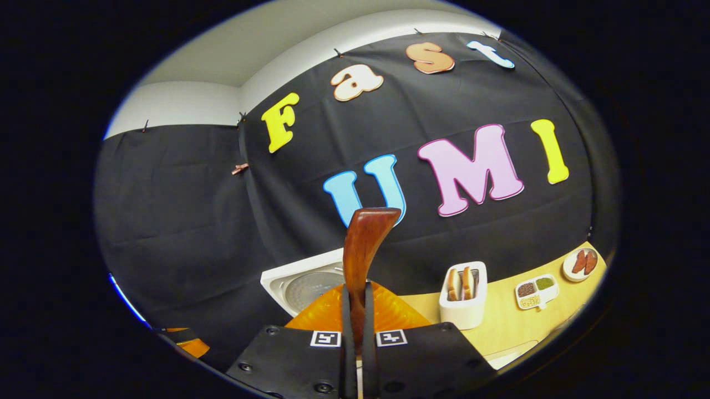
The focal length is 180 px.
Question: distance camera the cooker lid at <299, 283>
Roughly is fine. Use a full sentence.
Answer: The cooker lid at <299, 283> lies at roughly 35 cm from the camera.

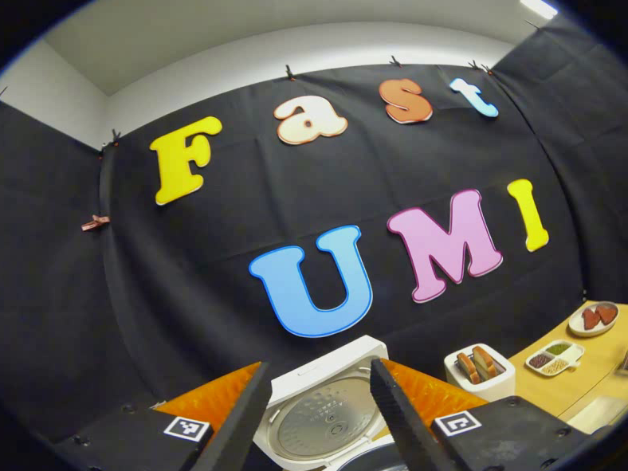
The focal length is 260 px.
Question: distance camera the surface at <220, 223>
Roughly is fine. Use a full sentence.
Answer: The surface at <220, 223> lies at roughly 73 cm from the camera.

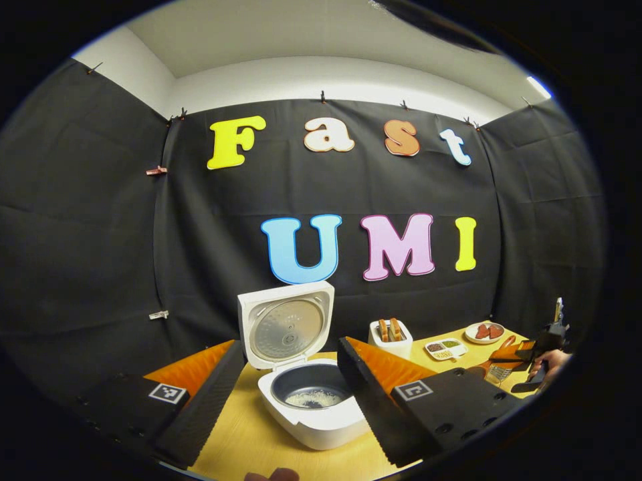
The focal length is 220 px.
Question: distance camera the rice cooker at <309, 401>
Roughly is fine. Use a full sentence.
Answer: The rice cooker at <309, 401> lies at roughly 41 cm from the camera.

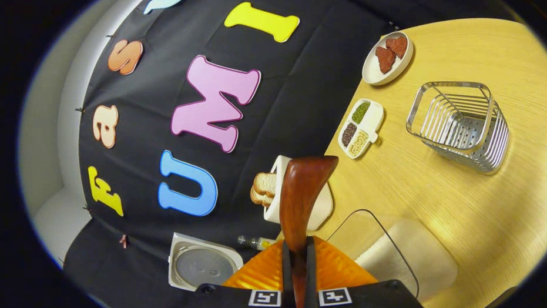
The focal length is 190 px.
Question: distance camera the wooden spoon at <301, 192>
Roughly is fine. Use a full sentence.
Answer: The wooden spoon at <301, 192> lies at roughly 10 cm from the camera.

